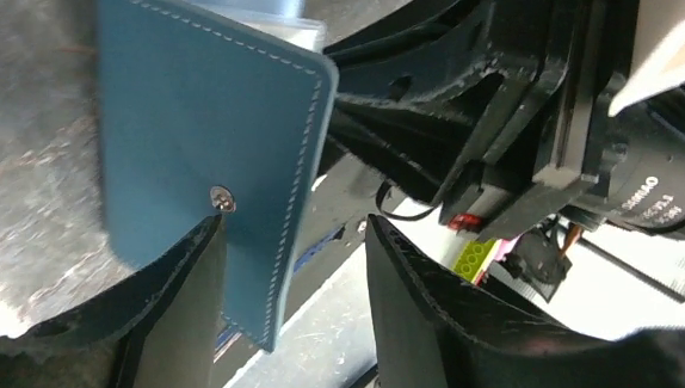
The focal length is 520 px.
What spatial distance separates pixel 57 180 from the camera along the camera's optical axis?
0.160 m

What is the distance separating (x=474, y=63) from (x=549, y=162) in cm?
2.6

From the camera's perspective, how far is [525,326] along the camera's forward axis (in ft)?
0.242

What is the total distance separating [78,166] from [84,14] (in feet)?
0.169

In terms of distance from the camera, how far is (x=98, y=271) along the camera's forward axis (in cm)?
19.8

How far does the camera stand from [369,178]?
348 mm

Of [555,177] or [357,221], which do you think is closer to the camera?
[555,177]

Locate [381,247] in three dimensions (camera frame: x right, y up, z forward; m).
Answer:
(0.008, -0.012, 0.118)

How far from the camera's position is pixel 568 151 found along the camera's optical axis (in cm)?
10.7

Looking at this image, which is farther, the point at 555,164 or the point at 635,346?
the point at 555,164

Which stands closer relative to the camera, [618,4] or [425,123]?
[618,4]

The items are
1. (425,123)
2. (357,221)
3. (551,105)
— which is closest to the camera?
(551,105)

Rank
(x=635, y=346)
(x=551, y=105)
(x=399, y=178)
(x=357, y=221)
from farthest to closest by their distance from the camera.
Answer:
(x=357, y=221), (x=399, y=178), (x=551, y=105), (x=635, y=346)

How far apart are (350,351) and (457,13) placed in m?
0.469

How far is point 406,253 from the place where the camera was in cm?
11.0

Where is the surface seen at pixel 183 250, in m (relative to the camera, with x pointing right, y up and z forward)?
(-0.034, -0.012, 0.109)

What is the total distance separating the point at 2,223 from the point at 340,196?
20.5 centimetres

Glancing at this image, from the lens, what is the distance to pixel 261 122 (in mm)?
123

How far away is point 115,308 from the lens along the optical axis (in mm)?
79

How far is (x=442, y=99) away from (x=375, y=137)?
5.5 cm

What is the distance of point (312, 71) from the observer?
4.38 inches

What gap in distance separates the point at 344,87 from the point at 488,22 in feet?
0.207

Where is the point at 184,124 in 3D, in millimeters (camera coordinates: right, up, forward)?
(-43, 19, 137)
